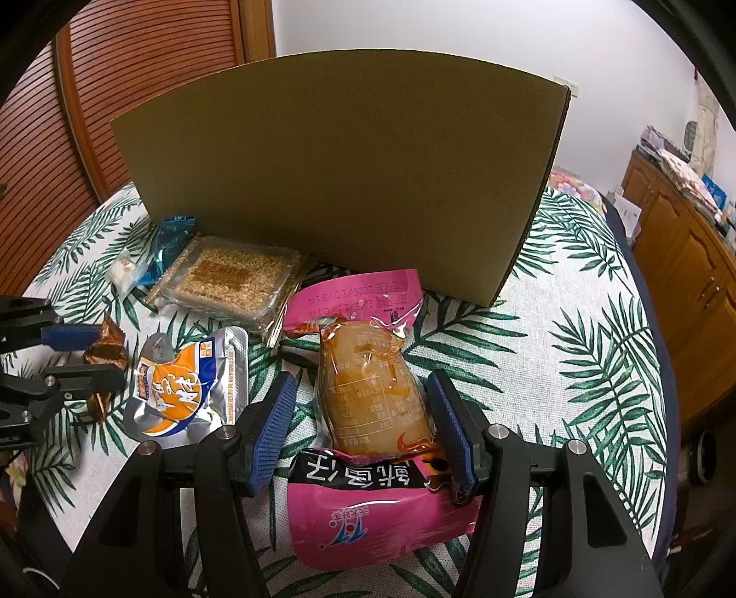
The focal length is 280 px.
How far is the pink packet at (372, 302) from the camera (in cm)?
11.7
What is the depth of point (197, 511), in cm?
4.4
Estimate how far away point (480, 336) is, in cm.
14.0
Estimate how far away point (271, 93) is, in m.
0.093
